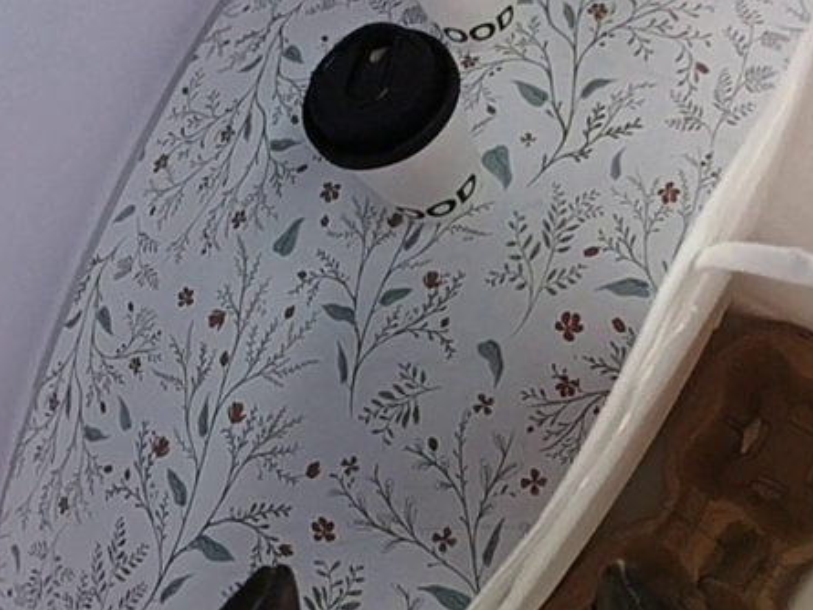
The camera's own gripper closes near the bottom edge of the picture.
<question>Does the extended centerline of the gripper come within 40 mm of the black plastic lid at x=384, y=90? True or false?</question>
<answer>False</answer>
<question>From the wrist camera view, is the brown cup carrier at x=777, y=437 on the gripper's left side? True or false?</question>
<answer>False</answer>
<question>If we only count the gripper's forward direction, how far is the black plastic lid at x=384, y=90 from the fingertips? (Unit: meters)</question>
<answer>0.254 m</answer>
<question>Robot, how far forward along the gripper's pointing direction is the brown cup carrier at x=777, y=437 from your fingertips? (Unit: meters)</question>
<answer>0.164 m</answer>
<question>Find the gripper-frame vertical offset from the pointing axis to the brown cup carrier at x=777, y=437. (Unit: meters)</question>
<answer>Down: 0.111 m</answer>
